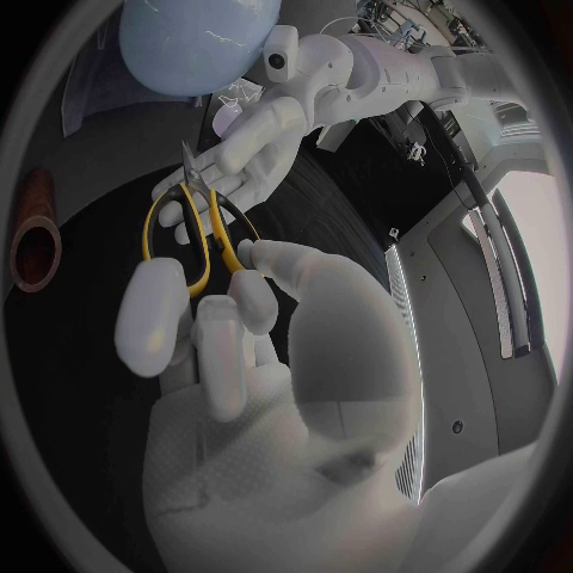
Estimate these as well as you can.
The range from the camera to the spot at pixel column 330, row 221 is 4.6 feet.
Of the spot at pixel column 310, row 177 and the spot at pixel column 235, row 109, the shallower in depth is the spot at pixel column 235, row 109.
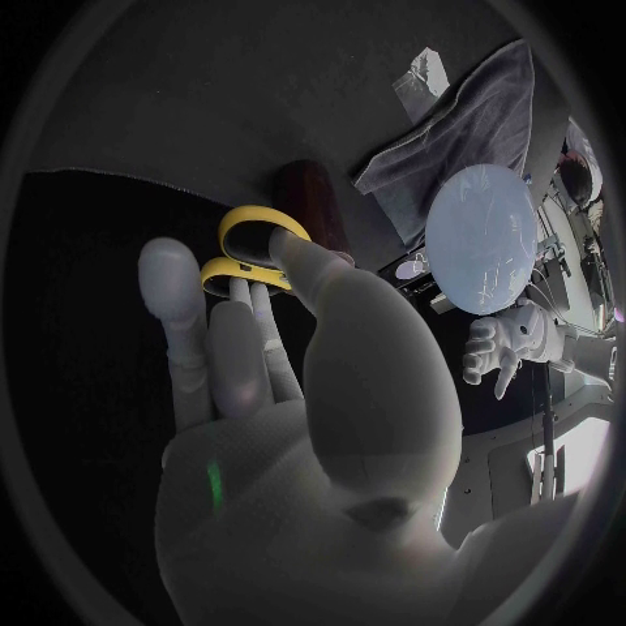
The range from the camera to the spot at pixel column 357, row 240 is 1.1 feet.
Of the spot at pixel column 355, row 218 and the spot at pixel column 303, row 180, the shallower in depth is the spot at pixel column 303, row 180.
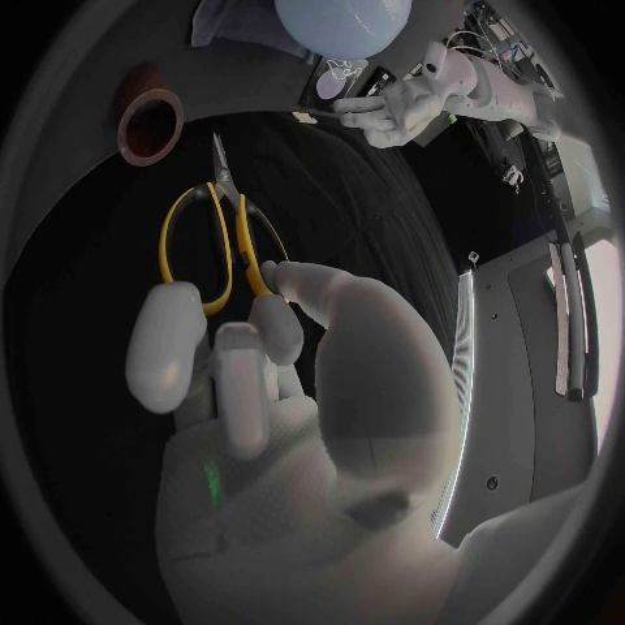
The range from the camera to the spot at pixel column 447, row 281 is 4.8 feet.
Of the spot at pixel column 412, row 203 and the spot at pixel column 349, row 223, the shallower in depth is the spot at pixel column 349, row 223.
